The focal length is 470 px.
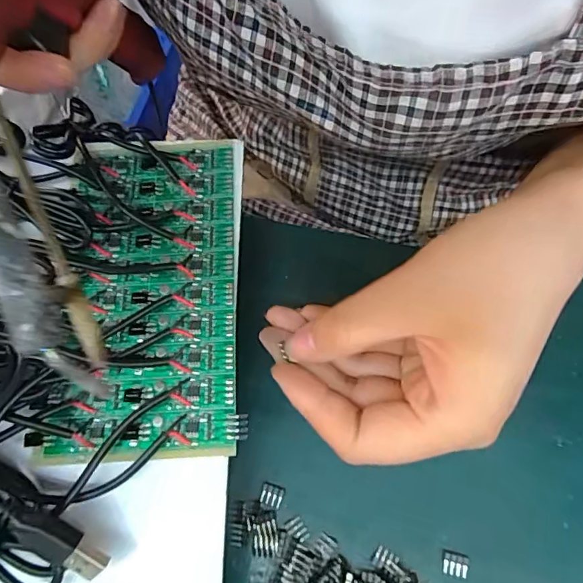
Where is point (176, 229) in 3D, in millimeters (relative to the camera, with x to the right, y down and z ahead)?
(-53, -29, 215)

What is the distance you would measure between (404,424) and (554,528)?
10.5 cm

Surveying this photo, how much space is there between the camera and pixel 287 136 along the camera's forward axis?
32.5cm

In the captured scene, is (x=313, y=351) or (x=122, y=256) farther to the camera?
(x=122, y=256)

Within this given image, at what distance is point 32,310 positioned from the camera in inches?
5.25

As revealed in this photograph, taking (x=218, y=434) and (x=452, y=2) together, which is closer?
(x=452, y=2)

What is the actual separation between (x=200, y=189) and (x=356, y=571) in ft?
0.583

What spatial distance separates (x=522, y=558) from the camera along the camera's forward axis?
7.86 inches

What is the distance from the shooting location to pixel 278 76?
190 mm

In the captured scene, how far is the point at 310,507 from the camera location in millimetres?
210

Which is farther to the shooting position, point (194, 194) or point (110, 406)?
point (194, 194)

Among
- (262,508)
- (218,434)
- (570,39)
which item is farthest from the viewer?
(262,508)

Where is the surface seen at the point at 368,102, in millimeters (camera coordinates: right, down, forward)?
(29, -71, 172)

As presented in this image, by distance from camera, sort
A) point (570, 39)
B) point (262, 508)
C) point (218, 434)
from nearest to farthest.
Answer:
point (570, 39), point (218, 434), point (262, 508)

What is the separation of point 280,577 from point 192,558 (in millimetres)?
44

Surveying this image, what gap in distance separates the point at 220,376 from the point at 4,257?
9.1 cm

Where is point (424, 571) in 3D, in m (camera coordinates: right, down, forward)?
(0.055, 0.114, 0.199)

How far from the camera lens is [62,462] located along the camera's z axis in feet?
0.619

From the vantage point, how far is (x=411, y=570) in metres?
0.199

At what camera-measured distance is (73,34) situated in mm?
190

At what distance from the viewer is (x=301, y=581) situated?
0.652 ft

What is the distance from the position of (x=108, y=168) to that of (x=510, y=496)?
0.235m

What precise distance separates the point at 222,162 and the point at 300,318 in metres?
0.087
